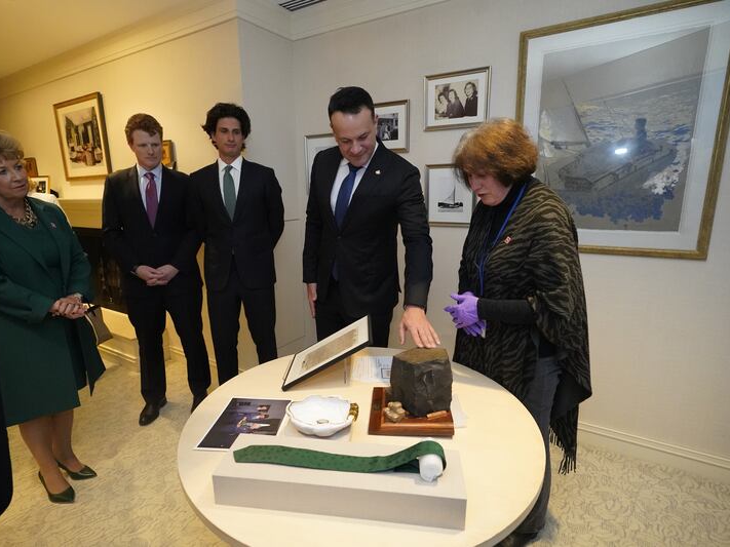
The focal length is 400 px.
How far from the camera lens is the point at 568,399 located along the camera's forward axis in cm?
142

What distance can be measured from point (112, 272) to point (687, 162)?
4.11 meters

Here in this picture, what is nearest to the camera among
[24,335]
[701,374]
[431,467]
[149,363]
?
[431,467]

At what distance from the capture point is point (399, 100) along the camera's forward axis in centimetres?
248

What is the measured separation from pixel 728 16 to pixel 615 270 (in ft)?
3.72

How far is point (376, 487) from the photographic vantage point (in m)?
0.76

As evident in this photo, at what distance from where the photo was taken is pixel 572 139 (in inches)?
80.8

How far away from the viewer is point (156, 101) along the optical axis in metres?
2.87

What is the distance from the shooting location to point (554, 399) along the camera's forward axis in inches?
57.1

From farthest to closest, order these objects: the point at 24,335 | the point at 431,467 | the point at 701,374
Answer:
the point at 701,374
the point at 24,335
the point at 431,467

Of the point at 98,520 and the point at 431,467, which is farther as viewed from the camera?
the point at 98,520

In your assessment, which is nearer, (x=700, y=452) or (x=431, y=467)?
(x=431, y=467)

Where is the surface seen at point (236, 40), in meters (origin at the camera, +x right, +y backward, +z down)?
(-0.79, -2.43, -1.44)

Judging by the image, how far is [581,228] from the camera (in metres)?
2.11

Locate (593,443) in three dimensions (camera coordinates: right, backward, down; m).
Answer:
(1.28, -2.27, 0.95)

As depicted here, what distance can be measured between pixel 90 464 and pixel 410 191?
2.19 meters

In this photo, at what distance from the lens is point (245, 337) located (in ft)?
9.76

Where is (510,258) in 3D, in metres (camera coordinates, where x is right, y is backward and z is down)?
(0.46, -1.29, -0.05)

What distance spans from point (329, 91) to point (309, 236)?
4.23 feet

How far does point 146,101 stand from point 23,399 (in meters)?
2.24

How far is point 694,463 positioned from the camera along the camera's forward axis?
80.5 inches

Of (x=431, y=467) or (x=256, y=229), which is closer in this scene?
(x=431, y=467)

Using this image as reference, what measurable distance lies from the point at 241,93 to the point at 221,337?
1.51 m
